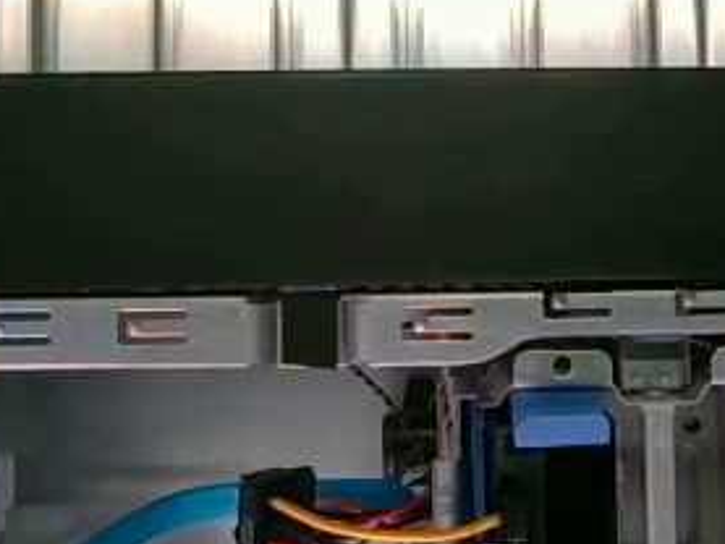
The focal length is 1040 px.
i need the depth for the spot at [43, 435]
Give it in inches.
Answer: Approx. 14 in.
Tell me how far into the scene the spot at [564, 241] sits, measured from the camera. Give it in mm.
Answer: Approx. 166 mm.
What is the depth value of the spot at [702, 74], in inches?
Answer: Approx. 6 in.
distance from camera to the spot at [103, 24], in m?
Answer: Approx. 0.35 m.
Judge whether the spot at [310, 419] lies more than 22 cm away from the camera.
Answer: Yep.
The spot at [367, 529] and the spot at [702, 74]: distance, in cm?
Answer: Approx. 10 cm.
